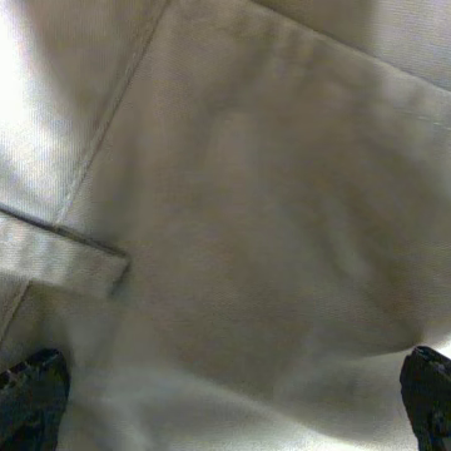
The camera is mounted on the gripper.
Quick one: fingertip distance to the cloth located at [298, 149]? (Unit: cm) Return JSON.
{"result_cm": 5}
